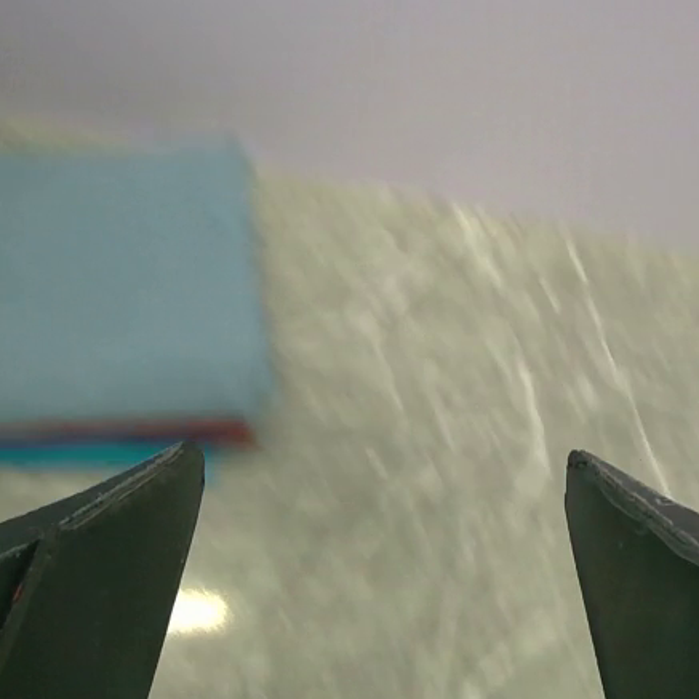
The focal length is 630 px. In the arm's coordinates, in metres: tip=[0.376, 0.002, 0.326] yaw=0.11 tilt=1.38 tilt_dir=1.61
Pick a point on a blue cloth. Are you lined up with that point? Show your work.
Blue cloth: at (77, 287)
Where the gripper would land if it went straight down: (255, 624)
Gap right in the picture: about -0.140 m
Gap up in the picture: about 0.180 m
Picture right, in the arm's axes = (cos(yaw), sin(yaw)) = (cos(0.11), sin(0.11)) = (0.994, 0.110)
Picture up, in the arm's axes = (-sin(yaw), cos(yaw)) = (-0.110, 0.994)
Move = gap right * picture right + gap up * picture up = -0.140 * (0.994, 0.110) + 0.180 * (-0.110, 0.994) = (-0.159, 0.164) m
Goal = tip + move = (0.376, 0.002) + (-0.159, 0.164) = (0.217, 0.166) m
Distance to move = sqrt((-0.159)^2 + 0.164^2) = 0.228 m
Lined up (within 0.02 m)? 0.228 >= 0.02, so no
